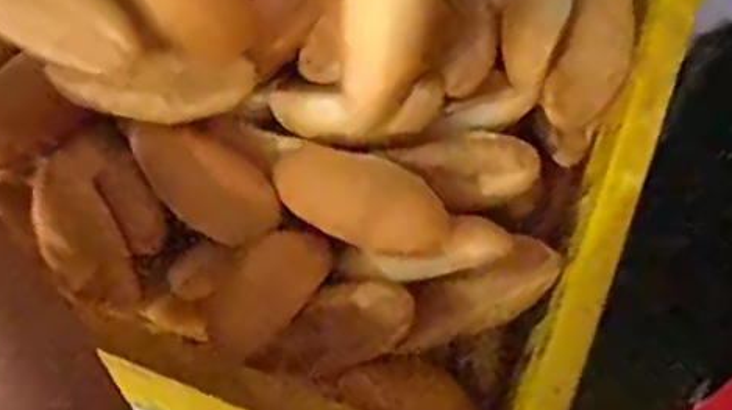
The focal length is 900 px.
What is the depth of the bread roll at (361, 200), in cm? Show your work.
Edge pixels: (275, 161), (447, 239)
Real size ≈ 9.2 cm
Size in the image = √((447 − 275)² + (239 − 161)²) = 189 px
Depth = focal length × real size ÷ size in the image = 900 × 9.2 ÷ 189 = 43.8 cm
